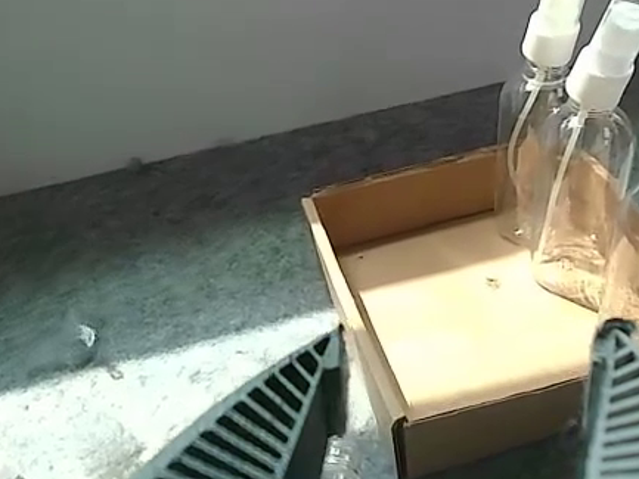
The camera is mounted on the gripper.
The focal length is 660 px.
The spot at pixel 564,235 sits 33.8 cm from the camera.
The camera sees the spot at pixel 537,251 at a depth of 34.6 cm.
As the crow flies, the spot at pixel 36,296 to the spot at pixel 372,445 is 21.6 cm.
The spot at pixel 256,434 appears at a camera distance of 10.2 cm.
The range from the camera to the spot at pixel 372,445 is 28.0 cm.
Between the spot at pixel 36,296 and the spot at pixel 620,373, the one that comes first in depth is the spot at pixel 620,373.
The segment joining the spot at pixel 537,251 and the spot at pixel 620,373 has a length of 24.8 cm.
